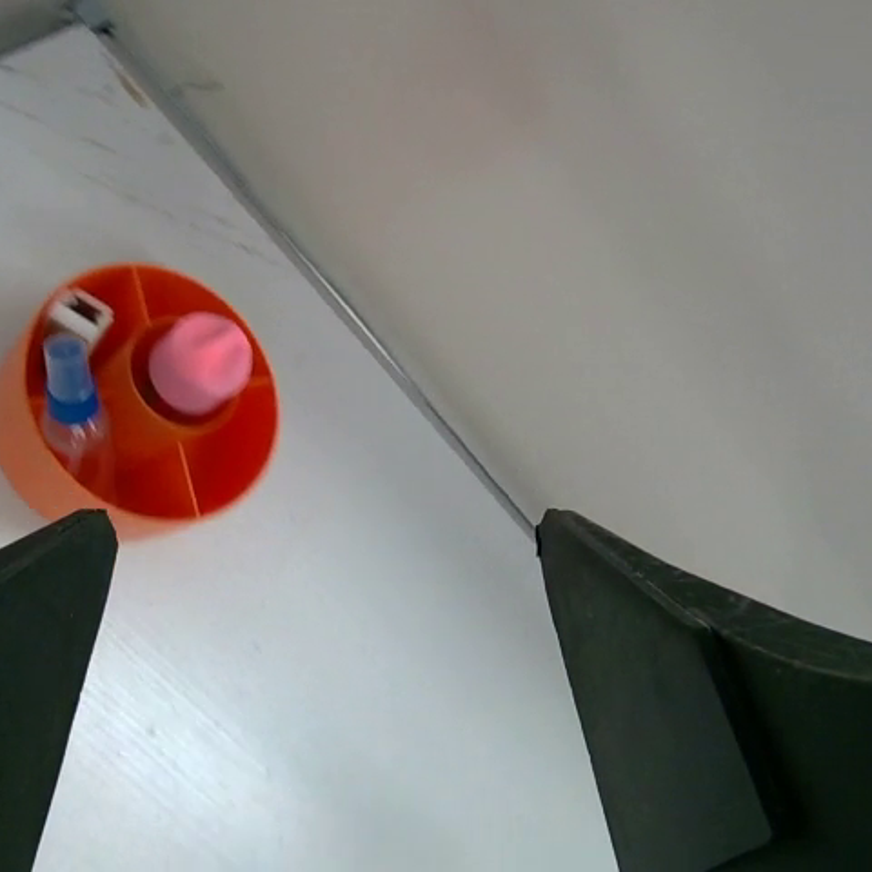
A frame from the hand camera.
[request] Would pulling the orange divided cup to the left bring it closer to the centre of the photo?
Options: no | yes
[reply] no
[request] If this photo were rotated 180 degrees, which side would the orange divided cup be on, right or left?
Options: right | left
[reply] right
